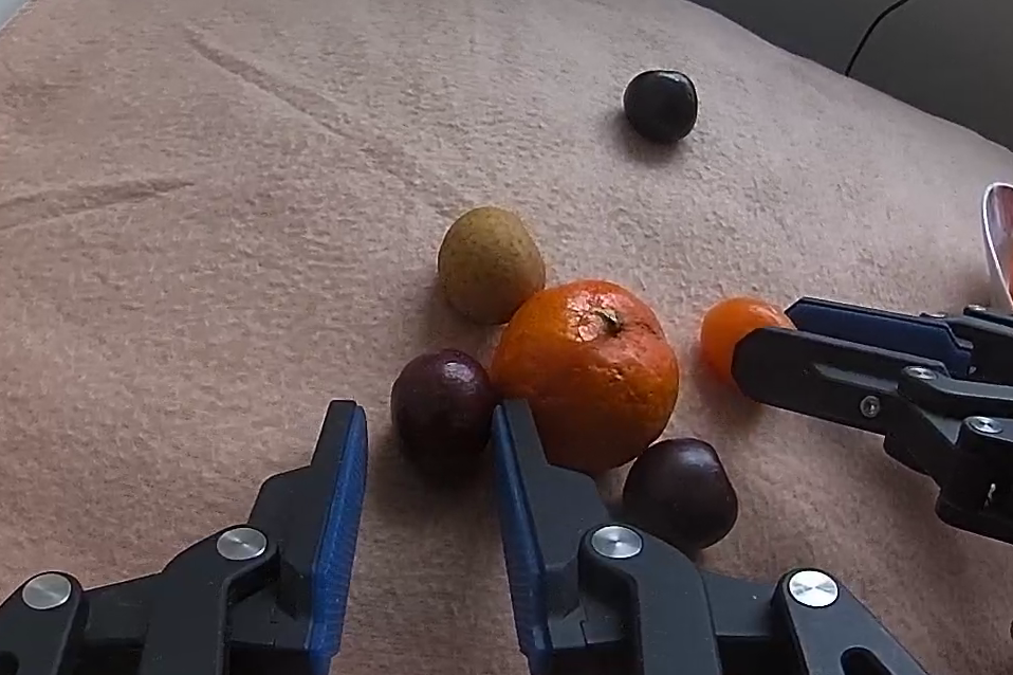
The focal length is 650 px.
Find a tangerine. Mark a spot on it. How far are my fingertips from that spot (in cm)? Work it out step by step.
Where the fingertips would meet: at (430, 423), depth ≈ 13.1 cm
Tangerine: at (587, 353), depth ≈ 12.0 cm
Ahead = object depth − fingertip depth = 12.0 − 13.1 = -1.1 cm
Right of the fingertips ≈ 3.0 cm
Down from the fingertips ≈ -1.6 cm
Total distance = √(ahead² + right² + down²) = √((-1.1)² + 3.0² + (-1.6)²) = 3.6 cm
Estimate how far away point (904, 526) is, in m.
0.136
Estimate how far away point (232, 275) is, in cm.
14.7
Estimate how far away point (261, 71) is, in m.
0.196
